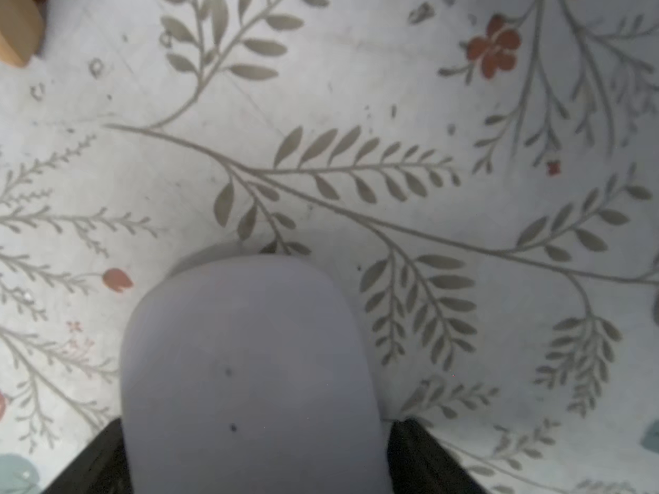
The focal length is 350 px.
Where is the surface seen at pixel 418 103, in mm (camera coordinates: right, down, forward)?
(20, -32, 89)

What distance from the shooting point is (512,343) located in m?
0.109

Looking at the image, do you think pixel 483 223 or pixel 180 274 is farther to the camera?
pixel 483 223

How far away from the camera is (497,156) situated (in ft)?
0.316

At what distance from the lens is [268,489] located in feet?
0.242

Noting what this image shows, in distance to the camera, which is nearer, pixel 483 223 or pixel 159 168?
pixel 159 168

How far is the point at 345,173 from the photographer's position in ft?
0.289

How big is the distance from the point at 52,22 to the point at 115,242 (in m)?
0.047

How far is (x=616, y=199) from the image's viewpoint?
0.106m

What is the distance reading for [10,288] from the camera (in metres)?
0.074

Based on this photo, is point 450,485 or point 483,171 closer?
point 450,485

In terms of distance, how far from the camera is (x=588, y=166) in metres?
0.103

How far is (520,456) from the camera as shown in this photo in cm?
11.8

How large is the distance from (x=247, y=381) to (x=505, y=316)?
73mm

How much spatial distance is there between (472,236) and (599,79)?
4.5 centimetres

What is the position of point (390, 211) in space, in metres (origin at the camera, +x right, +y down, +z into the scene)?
(0.014, -0.008, 0.093)

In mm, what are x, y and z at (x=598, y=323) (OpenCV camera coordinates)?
(72, 20, 114)

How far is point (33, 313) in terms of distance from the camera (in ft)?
0.251

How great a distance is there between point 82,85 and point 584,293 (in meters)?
0.137

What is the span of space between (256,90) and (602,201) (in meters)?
0.093

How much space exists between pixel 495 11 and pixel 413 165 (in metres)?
0.037
